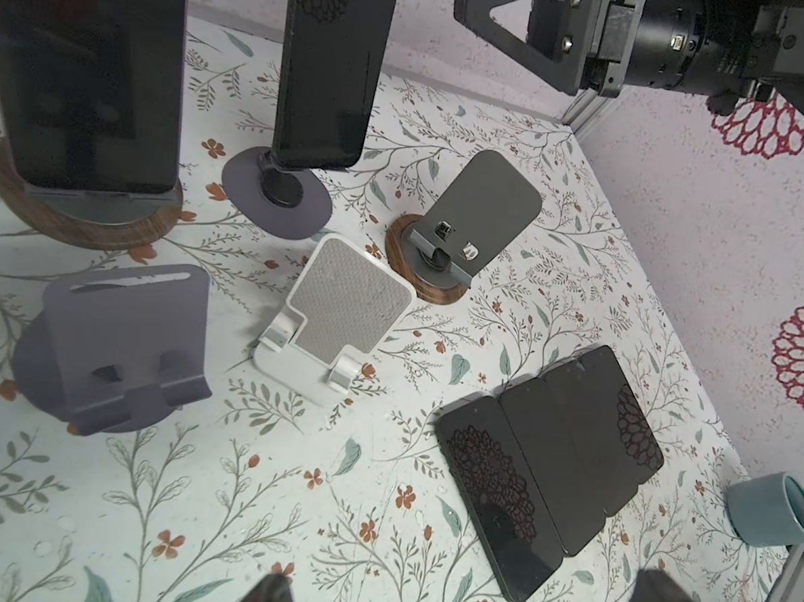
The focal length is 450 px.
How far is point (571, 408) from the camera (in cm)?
47.2
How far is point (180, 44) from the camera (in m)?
0.22
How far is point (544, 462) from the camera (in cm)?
41.9
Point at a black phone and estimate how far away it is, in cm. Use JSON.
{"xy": [475, 435], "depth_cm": 38.4}
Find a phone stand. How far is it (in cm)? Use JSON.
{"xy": [109, 356], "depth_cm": 20.9}
